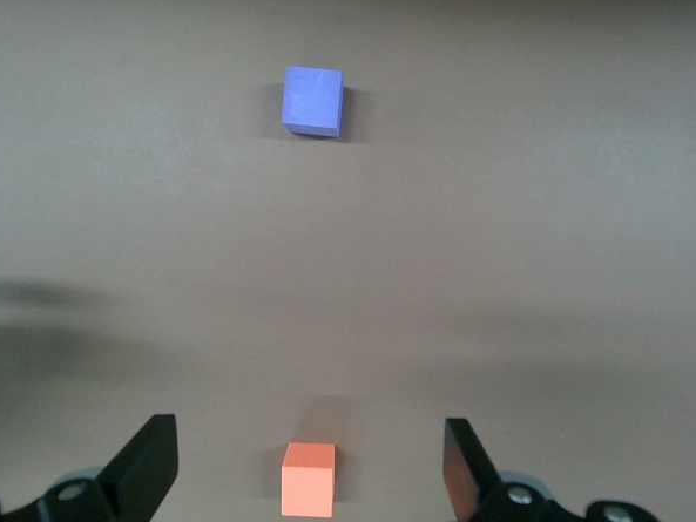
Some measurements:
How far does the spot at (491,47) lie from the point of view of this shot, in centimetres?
53

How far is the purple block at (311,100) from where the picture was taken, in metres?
0.48

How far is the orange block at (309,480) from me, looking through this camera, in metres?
0.53

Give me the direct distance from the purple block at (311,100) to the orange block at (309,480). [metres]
0.43

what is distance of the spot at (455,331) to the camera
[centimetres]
57

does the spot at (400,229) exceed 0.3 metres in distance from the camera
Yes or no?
yes

